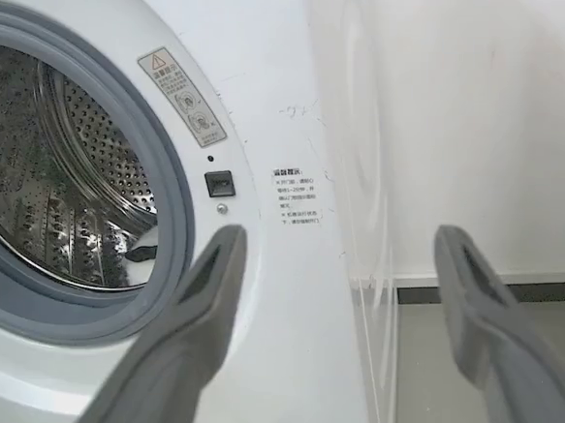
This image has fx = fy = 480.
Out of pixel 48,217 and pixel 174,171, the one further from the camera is pixel 48,217.
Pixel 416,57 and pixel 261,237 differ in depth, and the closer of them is pixel 261,237.
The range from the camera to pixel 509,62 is 75.3cm.
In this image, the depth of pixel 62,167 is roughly 67.6cm.
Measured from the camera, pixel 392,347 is 75.6cm away.
